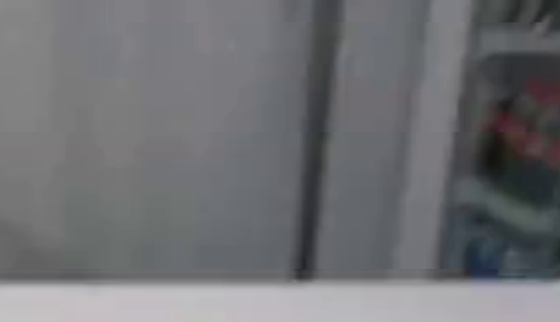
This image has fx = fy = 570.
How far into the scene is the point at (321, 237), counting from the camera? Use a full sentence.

The range from the camera to the point at (321, 237) is 1.763 meters.

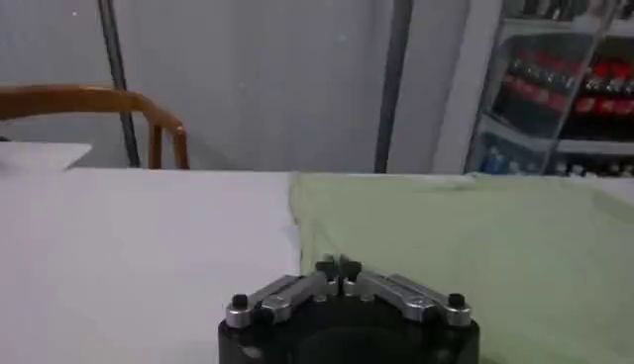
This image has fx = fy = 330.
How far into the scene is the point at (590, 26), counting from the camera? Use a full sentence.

The range from the camera to the point at (590, 26) is 0.869 meters.

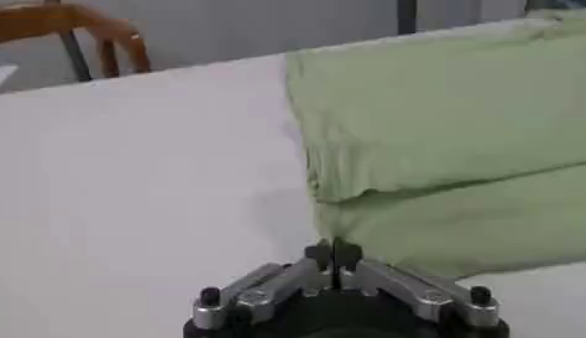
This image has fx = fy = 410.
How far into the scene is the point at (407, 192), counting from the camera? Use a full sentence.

The range from the camera to the point at (407, 192) is 0.258 meters.

